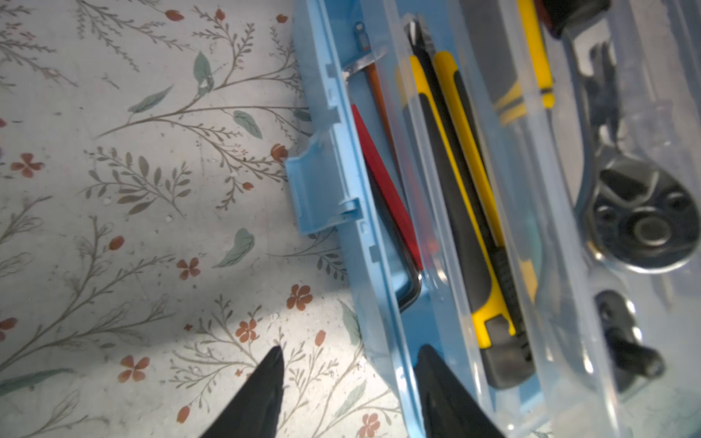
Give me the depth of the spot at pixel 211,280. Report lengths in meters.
About 0.151 meters.

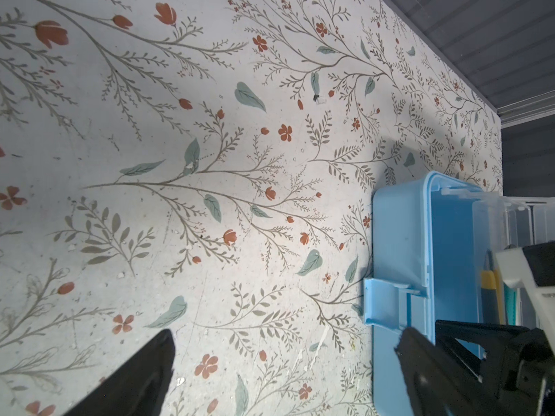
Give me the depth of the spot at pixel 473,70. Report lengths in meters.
About 0.489 meters.

